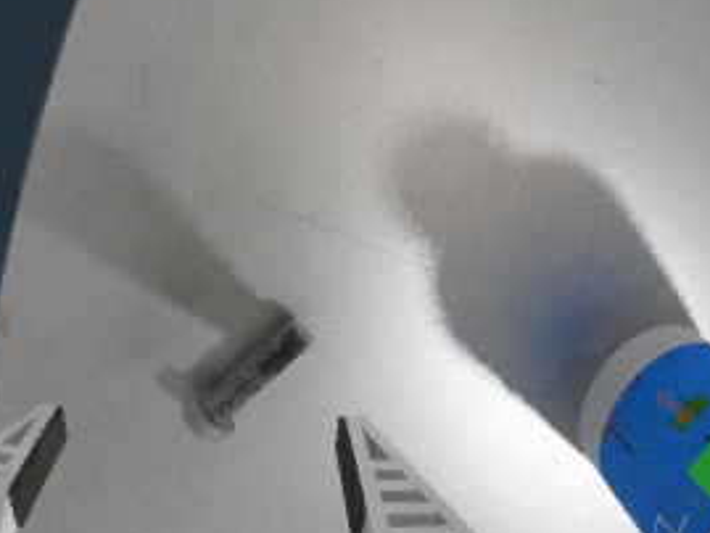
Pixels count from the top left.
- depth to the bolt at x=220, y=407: 15.1 cm
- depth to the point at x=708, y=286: 17.4 cm
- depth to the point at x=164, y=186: 14.3 cm
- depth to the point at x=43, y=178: 13.8 cm
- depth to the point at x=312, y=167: 14.7 cm
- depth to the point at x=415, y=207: 15.4 cm
